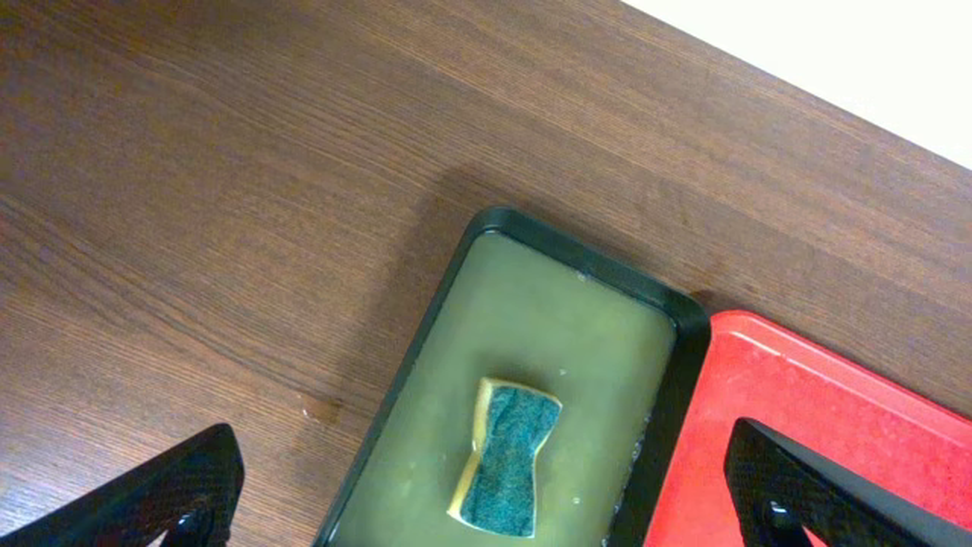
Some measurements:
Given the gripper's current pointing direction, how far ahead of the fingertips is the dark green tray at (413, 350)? 20.5 cm
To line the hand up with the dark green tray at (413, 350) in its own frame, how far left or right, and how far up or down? 4.9 cm left, then 12.0 cm down
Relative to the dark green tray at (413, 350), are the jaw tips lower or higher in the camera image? lower
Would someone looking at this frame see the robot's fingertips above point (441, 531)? yes
